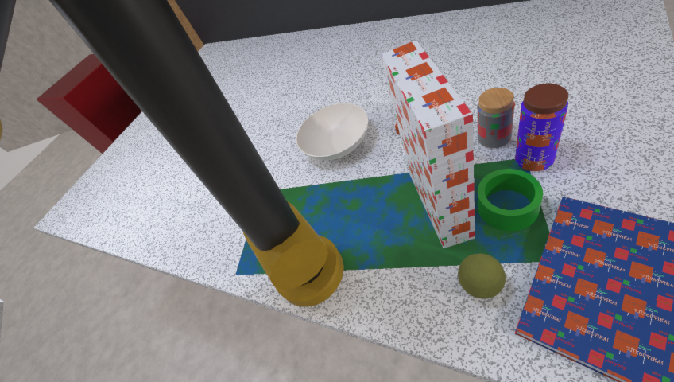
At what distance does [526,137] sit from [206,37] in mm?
1445

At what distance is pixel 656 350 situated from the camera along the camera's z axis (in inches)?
16.13

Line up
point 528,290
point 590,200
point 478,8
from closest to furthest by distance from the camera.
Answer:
point 528,290
point 590,200
point 478,8

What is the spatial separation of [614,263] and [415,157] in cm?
31.8

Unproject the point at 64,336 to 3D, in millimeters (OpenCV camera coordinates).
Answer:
(-1617, 862, 2000)

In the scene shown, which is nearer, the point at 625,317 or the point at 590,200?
the point at 625,317

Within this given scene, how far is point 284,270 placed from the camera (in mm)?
508

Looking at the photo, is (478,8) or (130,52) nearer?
(130,52)

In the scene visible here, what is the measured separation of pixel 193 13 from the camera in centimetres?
143.2

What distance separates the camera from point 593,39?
785mm

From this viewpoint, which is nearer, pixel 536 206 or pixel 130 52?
pixel 130 52

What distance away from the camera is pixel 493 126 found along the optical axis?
63.8 centimetres

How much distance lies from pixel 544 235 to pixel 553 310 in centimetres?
12.9

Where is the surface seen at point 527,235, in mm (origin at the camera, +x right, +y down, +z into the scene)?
(317, 73, 560)

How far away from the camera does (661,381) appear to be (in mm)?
392

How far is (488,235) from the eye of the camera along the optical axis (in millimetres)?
581

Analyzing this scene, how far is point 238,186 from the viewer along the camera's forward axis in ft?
1.31

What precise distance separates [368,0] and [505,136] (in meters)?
0.74

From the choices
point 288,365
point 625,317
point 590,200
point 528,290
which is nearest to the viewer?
point 625,317

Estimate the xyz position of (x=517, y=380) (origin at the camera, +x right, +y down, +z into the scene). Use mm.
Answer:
(240, 252, 449)

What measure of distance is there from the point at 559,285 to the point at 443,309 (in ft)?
0.55

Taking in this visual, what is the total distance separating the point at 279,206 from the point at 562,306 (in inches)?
16.41

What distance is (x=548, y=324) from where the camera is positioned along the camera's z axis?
461mm
